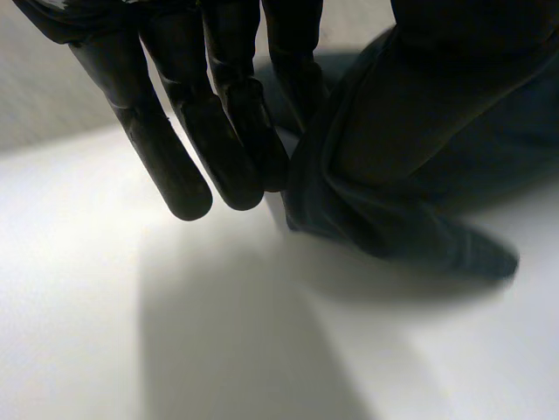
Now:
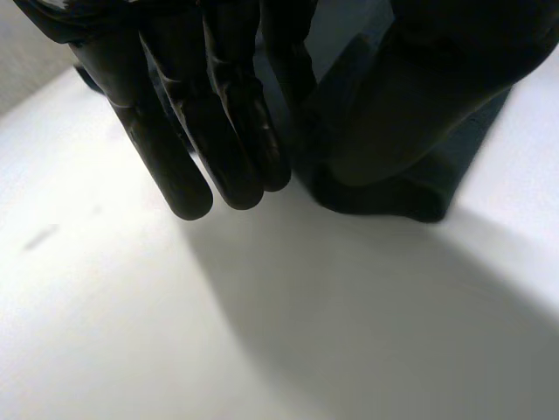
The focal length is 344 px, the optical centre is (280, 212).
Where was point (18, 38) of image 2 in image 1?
[43, 92]
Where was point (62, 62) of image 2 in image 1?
[79, 127]
